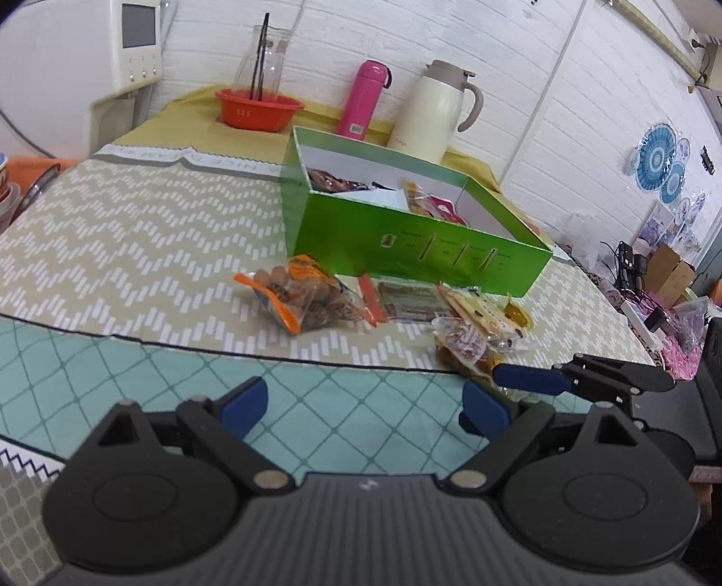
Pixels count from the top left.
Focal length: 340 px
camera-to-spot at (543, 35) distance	60.0 cm
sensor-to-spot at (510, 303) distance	31.4 cm
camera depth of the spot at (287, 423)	16.5 cm
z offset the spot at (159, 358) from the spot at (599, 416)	8.8 cm
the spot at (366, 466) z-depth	16.2 cm
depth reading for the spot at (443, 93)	60.8 cm
